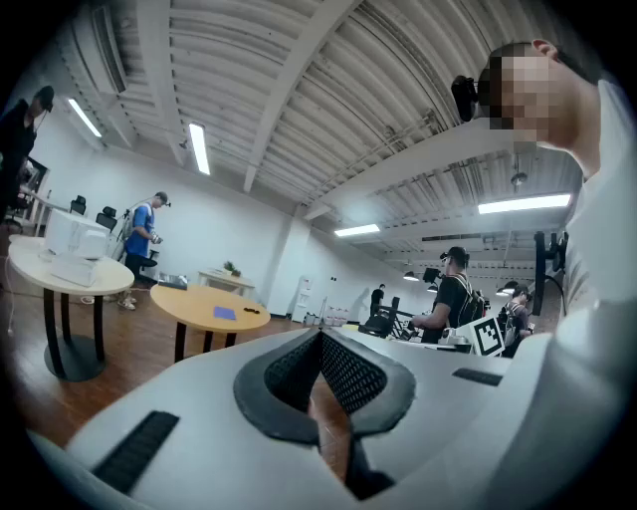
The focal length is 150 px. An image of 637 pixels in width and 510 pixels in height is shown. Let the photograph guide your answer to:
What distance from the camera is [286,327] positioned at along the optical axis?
3.103 metres

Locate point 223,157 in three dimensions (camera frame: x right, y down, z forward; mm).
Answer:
(-2046, -2064, 2535)

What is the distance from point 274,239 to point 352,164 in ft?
8.302

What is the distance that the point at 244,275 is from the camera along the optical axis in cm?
334.9

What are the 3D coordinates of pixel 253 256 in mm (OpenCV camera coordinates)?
(-1615, 32, 3458)

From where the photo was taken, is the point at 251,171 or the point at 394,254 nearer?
the point at 251,171

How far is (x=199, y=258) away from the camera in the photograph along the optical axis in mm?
2811

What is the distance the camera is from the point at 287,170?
2.693 metres

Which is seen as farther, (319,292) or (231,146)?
(319,292)

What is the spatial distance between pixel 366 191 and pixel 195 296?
2469mm

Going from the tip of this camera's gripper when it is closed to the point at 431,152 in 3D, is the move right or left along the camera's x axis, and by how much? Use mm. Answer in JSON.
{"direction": "right", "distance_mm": 1228}

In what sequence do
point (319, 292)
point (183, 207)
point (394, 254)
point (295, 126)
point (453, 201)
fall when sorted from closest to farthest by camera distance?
point (295, 126) < point (453, 201) < point (183, 207) < point (319, 292) < point (394, 254)

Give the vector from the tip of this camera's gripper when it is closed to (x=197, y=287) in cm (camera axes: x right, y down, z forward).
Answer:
(-125.3, 27.5, 115.5)

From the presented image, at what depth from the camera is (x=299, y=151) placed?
2.126 meters

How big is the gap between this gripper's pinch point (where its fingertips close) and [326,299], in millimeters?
4634

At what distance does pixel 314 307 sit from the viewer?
4.353 m

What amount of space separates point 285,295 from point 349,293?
7.747 ft

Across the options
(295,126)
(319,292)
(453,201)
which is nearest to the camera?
(295,126)

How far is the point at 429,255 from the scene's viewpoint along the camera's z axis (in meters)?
4.354

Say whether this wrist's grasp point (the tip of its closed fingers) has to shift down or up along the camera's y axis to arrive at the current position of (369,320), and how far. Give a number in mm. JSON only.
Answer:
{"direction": "down", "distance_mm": 1259}

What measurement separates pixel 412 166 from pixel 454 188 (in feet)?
3.346

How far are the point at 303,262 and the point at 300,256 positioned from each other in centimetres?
38.4

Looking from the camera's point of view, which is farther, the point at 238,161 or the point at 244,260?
the point at 244,260

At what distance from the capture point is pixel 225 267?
2.824 meters

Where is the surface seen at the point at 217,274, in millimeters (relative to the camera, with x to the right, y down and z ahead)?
(-1868, 351, 2419)

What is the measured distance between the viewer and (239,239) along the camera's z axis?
128.95 inches

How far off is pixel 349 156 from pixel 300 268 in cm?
278.1
